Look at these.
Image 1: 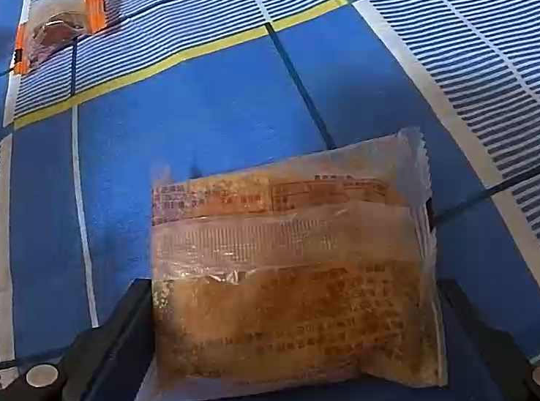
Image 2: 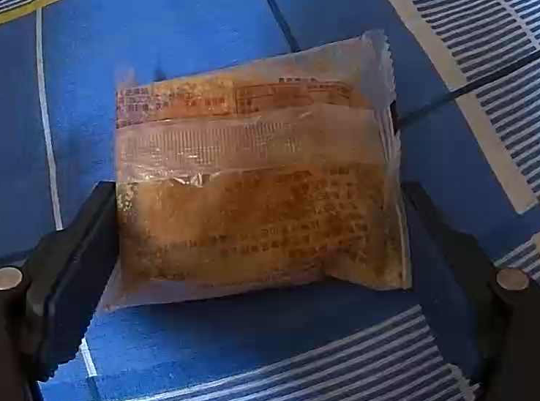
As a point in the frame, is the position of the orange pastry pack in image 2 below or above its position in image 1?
above
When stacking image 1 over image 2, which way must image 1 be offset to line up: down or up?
up
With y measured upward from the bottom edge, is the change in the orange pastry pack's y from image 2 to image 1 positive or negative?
negative
